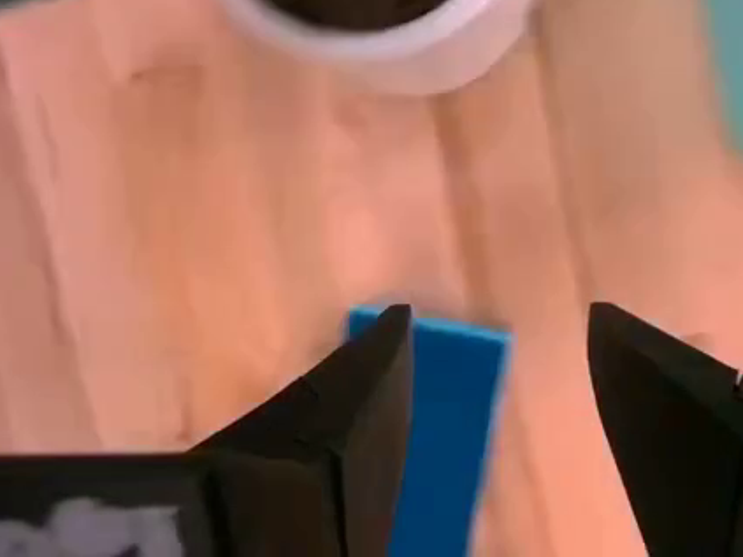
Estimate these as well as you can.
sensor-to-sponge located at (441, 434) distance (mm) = 224
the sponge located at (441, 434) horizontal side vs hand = left
